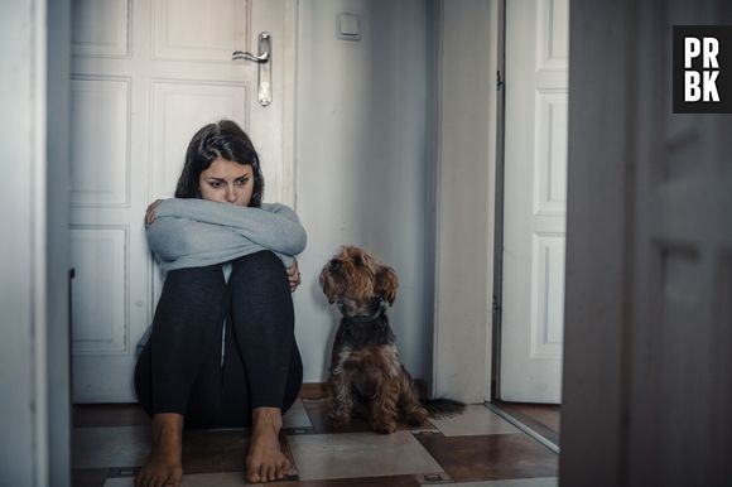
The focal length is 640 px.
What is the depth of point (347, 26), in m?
2.531
